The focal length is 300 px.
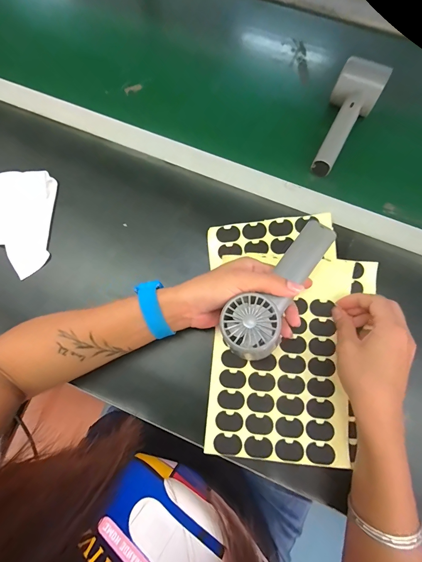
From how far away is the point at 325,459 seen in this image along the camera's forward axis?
31.0cm

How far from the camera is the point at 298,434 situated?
0.32 m

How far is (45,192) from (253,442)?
15.70 inches

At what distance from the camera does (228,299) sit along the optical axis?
27.8 centimetres

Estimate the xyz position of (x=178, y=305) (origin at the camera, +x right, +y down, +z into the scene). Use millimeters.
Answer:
(-32, 24, 293)

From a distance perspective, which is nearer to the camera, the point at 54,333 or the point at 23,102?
the point at 54,333

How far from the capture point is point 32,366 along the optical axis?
11.48 inches

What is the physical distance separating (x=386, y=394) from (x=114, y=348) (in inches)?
10.21

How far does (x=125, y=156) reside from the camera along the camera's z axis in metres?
0.39

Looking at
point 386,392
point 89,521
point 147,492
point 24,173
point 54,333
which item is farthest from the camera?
point 24,173

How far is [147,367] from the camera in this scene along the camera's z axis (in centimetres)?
36.1

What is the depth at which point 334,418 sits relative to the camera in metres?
0.32

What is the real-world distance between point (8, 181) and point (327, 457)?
0.50 meters

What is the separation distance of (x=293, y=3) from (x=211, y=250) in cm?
45.1

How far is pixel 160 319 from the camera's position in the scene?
0.30 m

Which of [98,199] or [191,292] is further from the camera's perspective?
[98,199]

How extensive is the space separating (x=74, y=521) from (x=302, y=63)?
583 mm

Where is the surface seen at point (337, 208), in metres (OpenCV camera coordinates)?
(0.157, -0.090, 0.372)

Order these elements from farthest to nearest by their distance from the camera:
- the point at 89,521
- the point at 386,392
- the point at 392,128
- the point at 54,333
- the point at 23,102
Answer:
the point at 392,128 > the point at 23,102 > the point at 54,333 > the point at 386,392 > the point at 89,521

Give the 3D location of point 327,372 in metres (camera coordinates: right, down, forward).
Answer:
(0.128, 0.101, 0.330)

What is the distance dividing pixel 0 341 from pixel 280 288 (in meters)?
0.29

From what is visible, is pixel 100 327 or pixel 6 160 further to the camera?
pixel 6 160

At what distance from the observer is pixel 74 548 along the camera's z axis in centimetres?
17.8
